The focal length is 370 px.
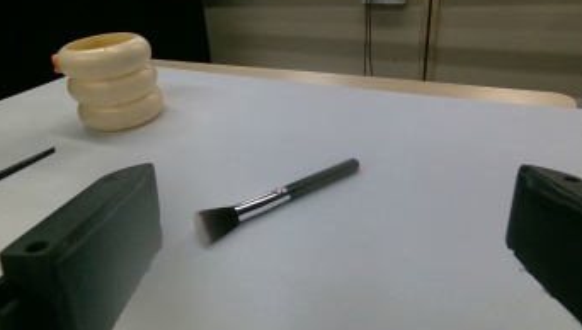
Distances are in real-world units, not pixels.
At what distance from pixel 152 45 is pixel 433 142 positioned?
1.192 m

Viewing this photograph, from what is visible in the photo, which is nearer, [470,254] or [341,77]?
[470,254]

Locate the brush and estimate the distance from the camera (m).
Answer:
(276, 199), 0.293 m

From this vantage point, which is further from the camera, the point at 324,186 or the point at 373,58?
the point at 373,58

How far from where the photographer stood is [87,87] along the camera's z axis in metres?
0.415

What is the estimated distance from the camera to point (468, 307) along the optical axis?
20.5cm

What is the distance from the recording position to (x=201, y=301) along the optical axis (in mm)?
228

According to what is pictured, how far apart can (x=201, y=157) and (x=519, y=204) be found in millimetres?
328

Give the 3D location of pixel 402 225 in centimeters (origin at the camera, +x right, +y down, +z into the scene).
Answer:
(8.0, 4.3, 26.6)

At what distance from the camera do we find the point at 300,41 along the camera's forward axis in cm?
163.0

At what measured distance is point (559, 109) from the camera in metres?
0.390

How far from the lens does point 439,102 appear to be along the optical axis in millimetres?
434

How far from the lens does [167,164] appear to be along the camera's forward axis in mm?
372

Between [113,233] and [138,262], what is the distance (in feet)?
0.041

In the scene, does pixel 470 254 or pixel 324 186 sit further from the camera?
pixel 324 186

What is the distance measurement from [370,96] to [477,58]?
3.847 ft

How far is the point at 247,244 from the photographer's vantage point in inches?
10.45

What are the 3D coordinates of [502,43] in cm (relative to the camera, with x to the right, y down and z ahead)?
(79.6, -45.7, 134.3)

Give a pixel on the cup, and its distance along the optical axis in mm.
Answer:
(113,79), 416 mm
